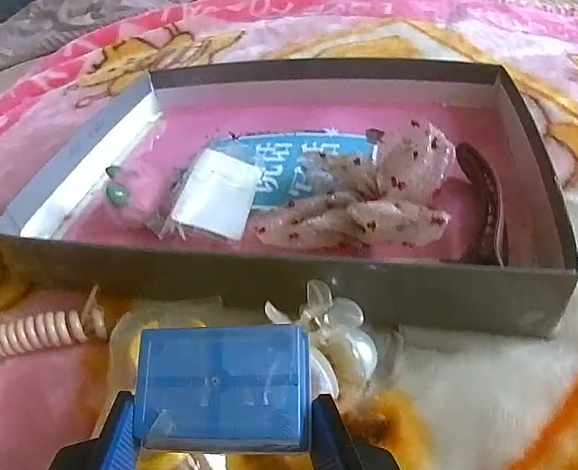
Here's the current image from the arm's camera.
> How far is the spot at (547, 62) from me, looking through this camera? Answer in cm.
roughly 42 cm
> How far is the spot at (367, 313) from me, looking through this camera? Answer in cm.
roughly 20 cm
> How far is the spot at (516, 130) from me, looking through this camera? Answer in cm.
roughly 29 cm
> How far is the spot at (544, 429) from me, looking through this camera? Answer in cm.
roughly 16 cm
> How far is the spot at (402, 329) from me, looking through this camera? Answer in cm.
roughly 20 cm
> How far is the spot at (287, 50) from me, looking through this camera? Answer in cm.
roughly 48 cm
